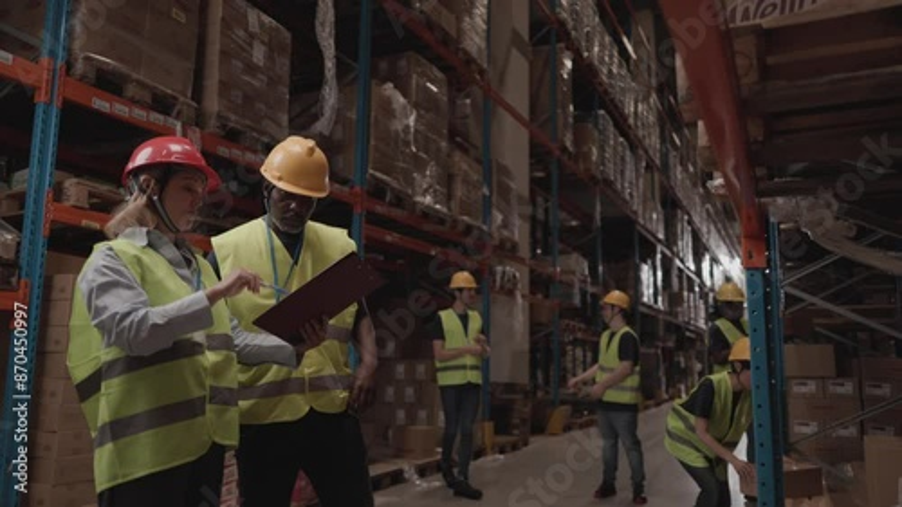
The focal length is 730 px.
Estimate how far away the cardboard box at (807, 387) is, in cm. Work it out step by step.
Endpoints: (787, 389), (823, 389)
True size ≈ 31.1 cm
Apparent size = 823 - 787 = 36 px
Distance = focal length × true size / apparent size = 730 × 31.1 / 36 = 630.6 cm
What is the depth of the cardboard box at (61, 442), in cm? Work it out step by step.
Endpoints: (31, 446), (92, 444)
True size ≈ 29.7 cm
Apparent size = √((92 - 31)² + (446 - 444)²) = 61 px
Distance = focal length × true size / apparent size = 730 × 29.7 / 61 = 355.4 cm
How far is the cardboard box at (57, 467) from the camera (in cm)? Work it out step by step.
Endpoints: (29, 472), (92, 468)
True size ≈ 30.8 cm
Apparent size = √((92 - 29)² + (472 - 468)²) = 63 px
Distance = focal length × true size / apparent size = 730 × 30.8 / 63 = 356.9 cm
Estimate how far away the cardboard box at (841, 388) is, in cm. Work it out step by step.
Endpoints: (824, 387), (857, 387)
True size ≈ 27.3 cm
Apparent size = 857 - 824 = 33 px
Distance = focal length × true size / apparent size = 730 × 27.3 / 33 = 603.9 cm
